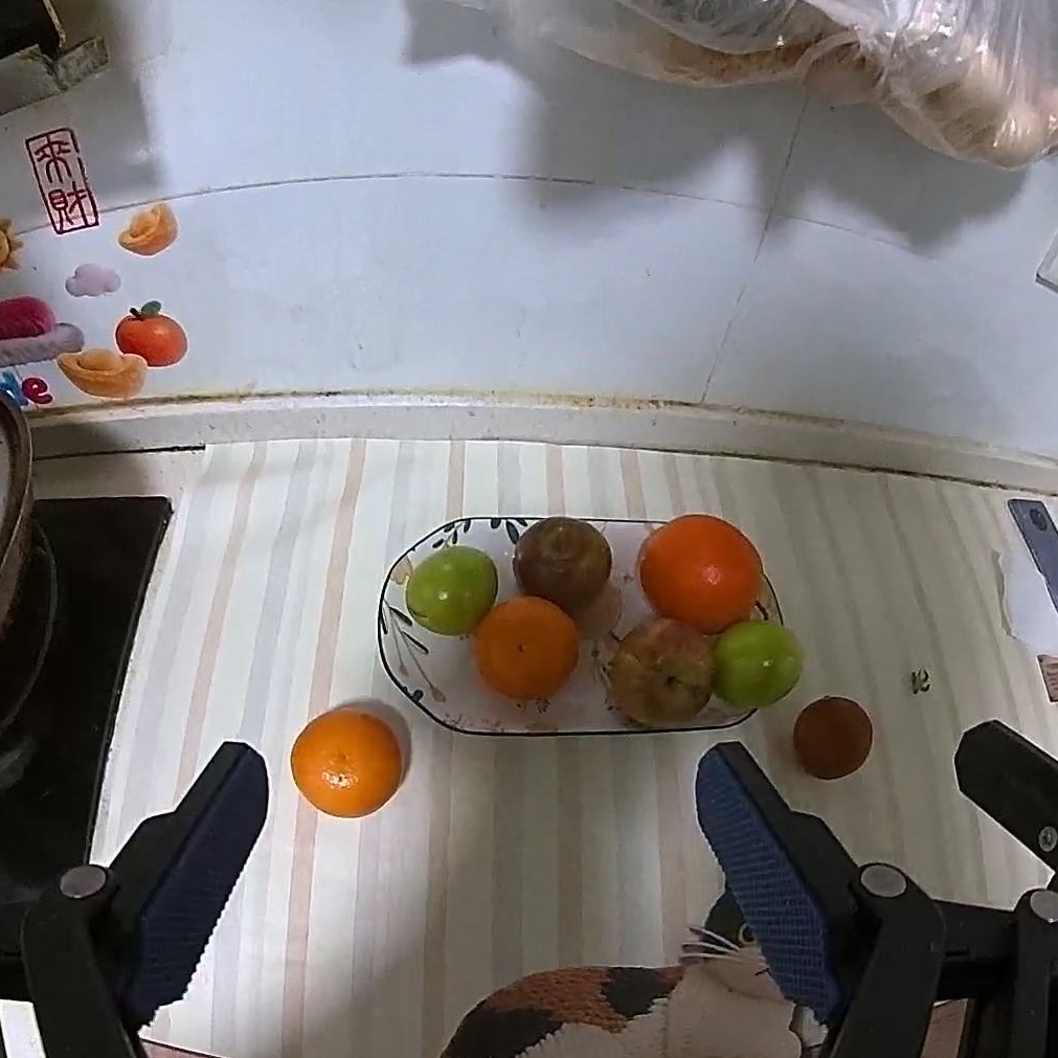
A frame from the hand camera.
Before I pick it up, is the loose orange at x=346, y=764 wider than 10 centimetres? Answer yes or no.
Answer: no
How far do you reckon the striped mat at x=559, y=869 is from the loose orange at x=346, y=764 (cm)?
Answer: 14 centimetres
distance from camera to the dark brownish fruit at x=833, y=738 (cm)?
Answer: 36 centimetres
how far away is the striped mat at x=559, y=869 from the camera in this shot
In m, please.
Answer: 0.35 metres
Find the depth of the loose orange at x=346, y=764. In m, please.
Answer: 0.34 metres
